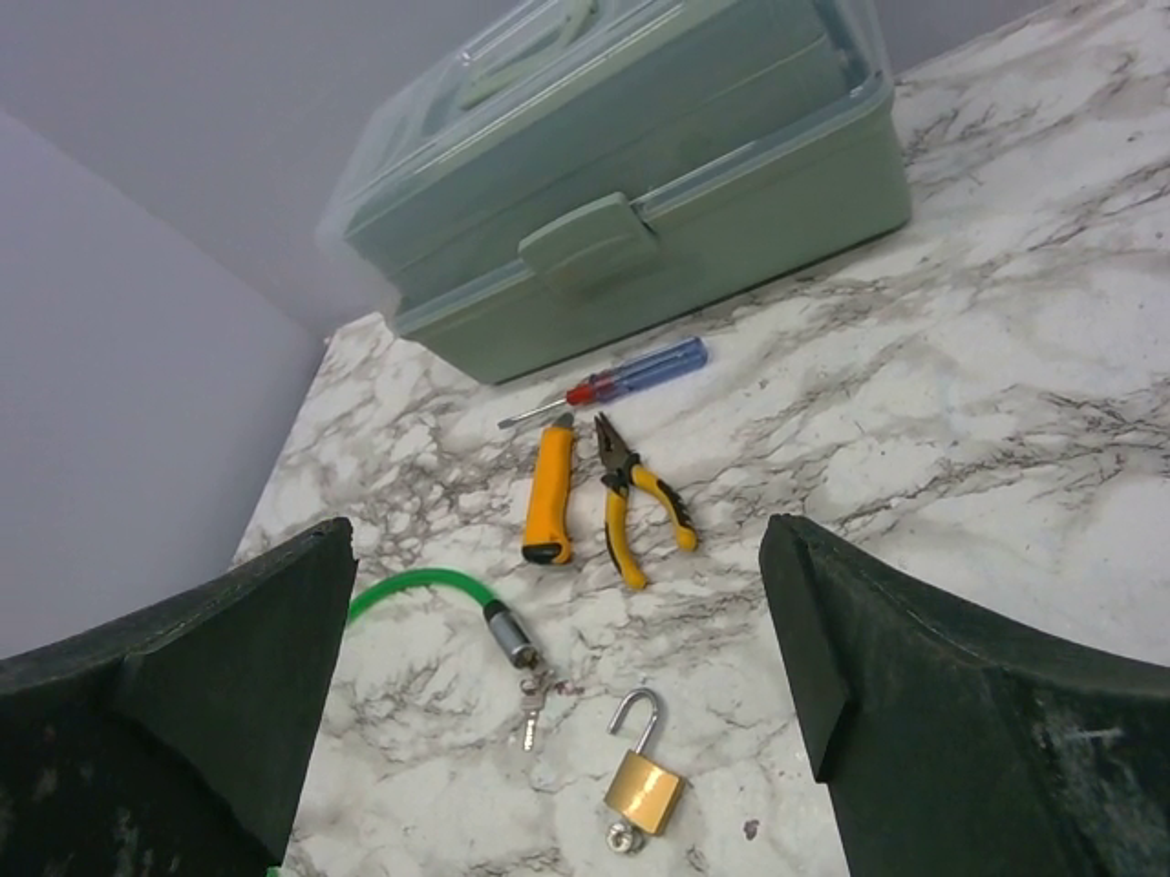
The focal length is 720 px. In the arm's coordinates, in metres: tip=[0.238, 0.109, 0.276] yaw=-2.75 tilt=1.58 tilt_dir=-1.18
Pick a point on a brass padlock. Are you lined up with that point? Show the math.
Brass padlock: pixel (644, 793)
Where the gripper would land if lowered straight down: (917, 805)
Gap right in the picture ≈ -0.133 m
Gap up in the picture ≈ 0.023 m
Picture right, in the arm's axes = (cos(yaw), sin(yaw)) = (cos(-2.75), sin(-2.75)) = (-0.924, -0.382)
Picture up, in the arm's axes = (-sin(yaw), cos(yaw)) = (0.382, -0.924)
Move = gap right * picture right + gap up * picture up = -0.133 * (-0.924, -0.382) + 0.023 * (0.382, -0.924) = (0.132, 0.030) m
Goal = tip + move = (0.238, 0.109) + (0.132, 0.030) = (0.370, 0.139) m
Length of the move = sqrt(0.132^2 + 0.030^2) = 0.135 m
Lined up (within 0.02 m)? 0.135 >= 0.02, so no
